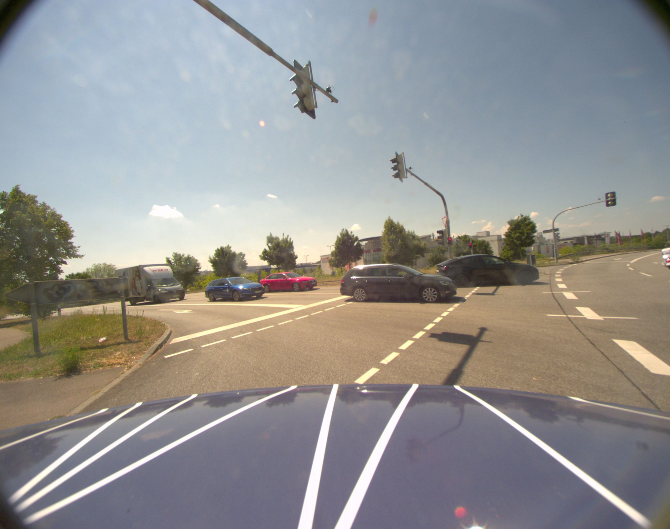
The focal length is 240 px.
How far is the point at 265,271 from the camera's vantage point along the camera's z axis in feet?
218

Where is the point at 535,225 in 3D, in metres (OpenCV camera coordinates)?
(32.17, -6.66, 37.97)

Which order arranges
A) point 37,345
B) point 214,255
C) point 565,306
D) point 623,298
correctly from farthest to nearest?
point 214,255 → point 623,298 → point 565,306 → point 37,345

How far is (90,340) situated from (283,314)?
522 centimetres

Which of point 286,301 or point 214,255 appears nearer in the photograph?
point 286,301

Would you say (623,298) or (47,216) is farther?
(47,216)

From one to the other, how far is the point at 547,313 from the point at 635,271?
19421mm

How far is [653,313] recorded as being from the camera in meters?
6.28

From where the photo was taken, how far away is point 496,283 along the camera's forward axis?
450 inches

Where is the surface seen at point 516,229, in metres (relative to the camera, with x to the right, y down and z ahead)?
(30.39, -6.39, 39.63)

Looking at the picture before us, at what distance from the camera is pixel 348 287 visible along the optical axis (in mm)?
9689

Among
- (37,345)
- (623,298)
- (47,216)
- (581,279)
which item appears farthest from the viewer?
(47,216)

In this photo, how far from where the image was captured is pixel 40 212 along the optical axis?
1513 centimetres

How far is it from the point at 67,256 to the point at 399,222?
1370 inches

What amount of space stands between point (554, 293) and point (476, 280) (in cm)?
290

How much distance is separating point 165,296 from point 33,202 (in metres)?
9.55

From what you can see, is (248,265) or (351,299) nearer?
(351,299)

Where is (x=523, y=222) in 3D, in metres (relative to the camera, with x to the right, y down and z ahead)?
(31.25, -7.49, 39.20)

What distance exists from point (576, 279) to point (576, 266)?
15.7 metres

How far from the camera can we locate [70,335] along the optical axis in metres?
7.04

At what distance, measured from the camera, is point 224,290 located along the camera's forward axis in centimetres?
1439

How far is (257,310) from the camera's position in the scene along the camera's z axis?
10.5m

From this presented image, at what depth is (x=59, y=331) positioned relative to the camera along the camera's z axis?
25.7 feet
